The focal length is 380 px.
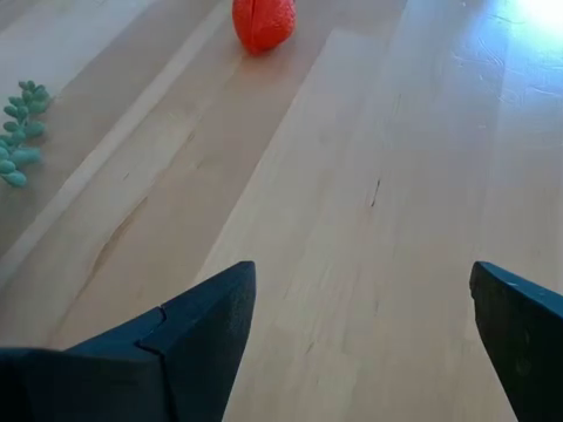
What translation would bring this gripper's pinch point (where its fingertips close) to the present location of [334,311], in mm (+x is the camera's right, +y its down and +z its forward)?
(6, 31, 83)

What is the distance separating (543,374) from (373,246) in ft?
0.477

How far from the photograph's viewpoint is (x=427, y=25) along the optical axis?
322 mm

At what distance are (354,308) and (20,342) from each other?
0.155m

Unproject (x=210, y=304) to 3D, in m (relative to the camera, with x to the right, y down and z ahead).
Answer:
(-0.014, 0.019, 0.079)

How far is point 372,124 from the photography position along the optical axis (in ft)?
0.846

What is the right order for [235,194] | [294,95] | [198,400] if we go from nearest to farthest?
1. [198,400]
2. [235,194]
3. [294,95]

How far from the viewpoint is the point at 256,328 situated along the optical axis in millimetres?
186

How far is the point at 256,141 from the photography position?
246 mm

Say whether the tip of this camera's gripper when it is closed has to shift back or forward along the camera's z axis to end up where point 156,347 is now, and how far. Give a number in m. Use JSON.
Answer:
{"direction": "back", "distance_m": 0.045}

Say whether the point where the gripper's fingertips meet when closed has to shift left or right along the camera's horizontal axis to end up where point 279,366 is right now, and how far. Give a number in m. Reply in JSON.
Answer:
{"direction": "left", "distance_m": 0.022}

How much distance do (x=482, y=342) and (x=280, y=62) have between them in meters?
0.250

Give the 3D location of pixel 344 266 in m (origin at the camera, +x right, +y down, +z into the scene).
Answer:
(0.034, 0.030, 0.204)

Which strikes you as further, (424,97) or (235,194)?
(424,97)

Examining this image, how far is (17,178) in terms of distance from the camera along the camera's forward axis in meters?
0.209

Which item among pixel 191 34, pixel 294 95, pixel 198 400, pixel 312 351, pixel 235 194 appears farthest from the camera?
pixel 191 34

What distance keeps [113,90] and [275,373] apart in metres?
0.207

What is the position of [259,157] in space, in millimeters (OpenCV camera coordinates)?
(-13, -33, 239)

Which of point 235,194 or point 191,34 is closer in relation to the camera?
point 235,194

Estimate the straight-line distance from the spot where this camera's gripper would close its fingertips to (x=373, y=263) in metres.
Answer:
0.102

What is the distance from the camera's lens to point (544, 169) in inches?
9.56

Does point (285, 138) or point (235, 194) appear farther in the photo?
point (285, 138)

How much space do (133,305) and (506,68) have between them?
32.0 centimetres

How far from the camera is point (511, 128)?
261 millimetres

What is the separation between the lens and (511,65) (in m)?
0.296

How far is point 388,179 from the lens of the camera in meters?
0.234

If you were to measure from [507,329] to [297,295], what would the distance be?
0.128 m
